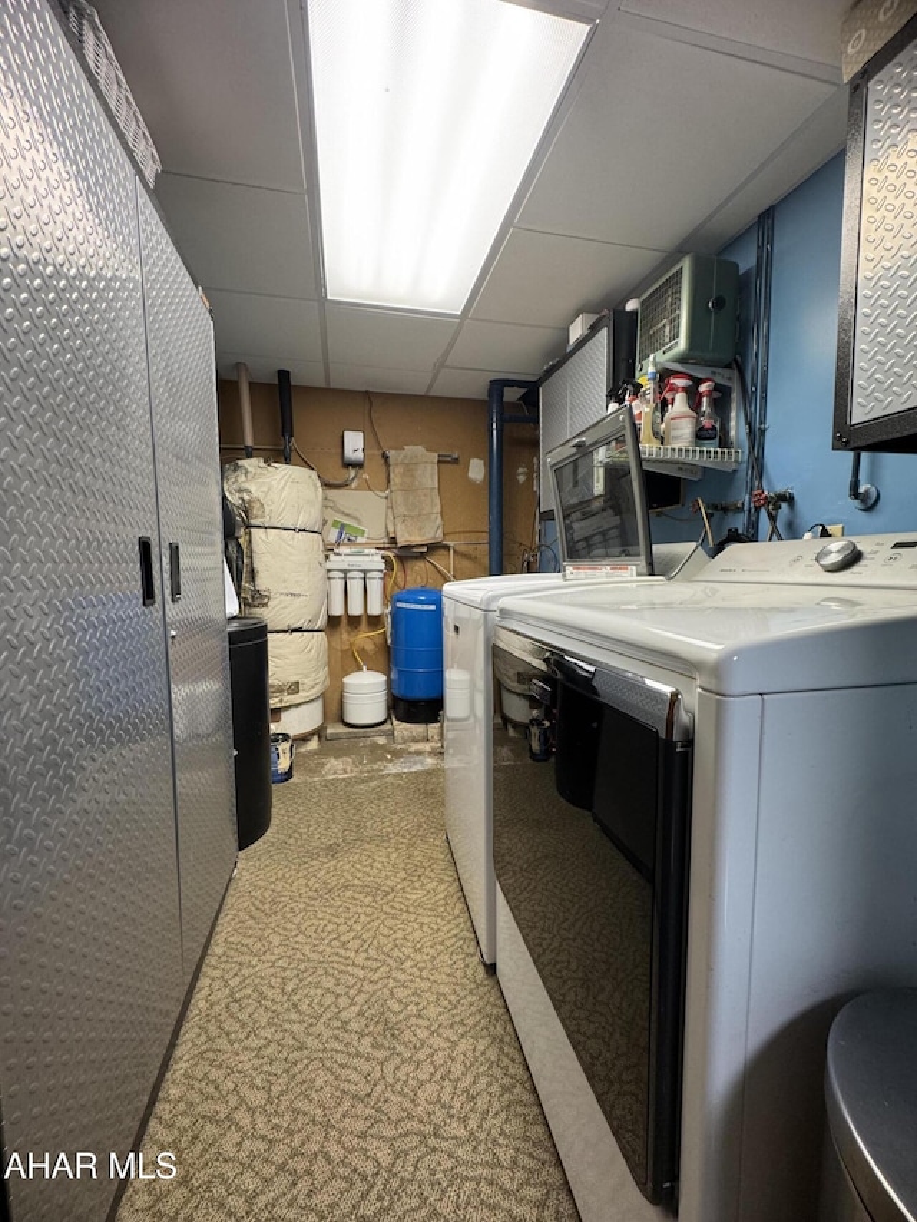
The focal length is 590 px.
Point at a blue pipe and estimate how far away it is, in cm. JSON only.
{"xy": [497, 470], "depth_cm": 309.4}
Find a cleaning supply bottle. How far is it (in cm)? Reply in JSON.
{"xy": [649, 404], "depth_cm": 182.8}
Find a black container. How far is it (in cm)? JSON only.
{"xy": [250, 725], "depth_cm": 189.5}
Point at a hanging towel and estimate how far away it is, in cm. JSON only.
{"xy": [414, 496], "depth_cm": 317.1}
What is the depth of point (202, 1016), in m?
1.36
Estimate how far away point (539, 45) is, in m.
1.32
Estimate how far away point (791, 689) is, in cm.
78.6
